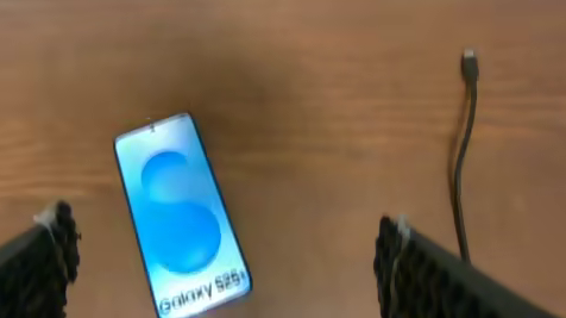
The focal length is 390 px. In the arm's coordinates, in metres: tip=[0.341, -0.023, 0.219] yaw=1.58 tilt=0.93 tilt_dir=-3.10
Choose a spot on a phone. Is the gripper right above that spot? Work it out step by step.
Phone: at (182, 214)
Going straight down, the gripper lands at: (239, 282)
Offset right in the picture ≈ -0.045 m
Offset up in the picture ≈ 0.049 m
Picture right, in the arm's axes = (cos(yaw), sin(yaw)) = (cos(1.58), sin(1.58)) = (-0.009, 1.000)
Picture up, in the arm's axes = (-sin(yaw), cos(yaw)) = (-1.000, -0.009)
Move = offset right * picture right + offset up * picture up = -0.045 * (-0.009, 1.000) + 0.049 * (-1.000, -0.009) = (-0.049, -0.045) m
Goal = tip + move = (0.341, -0.023) + (-0.049, -0.045) = (0.292, -0.068) m
Distance to move = sqrt((-0.049)^2 + (-0.045)^2) = 0.067 m
Lined up (within 0.02 m)? 0.067 >= 0.02, so no
